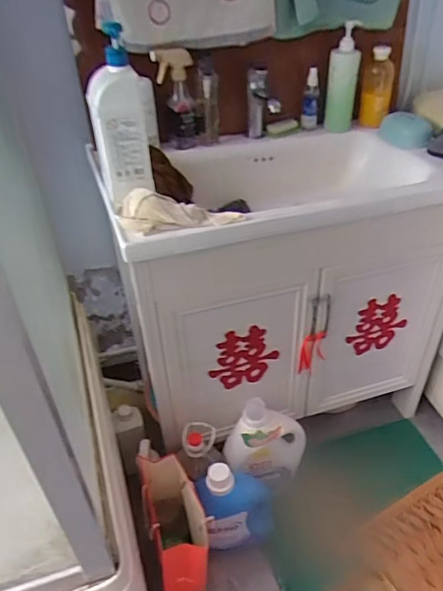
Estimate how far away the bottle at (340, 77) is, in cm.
118.4
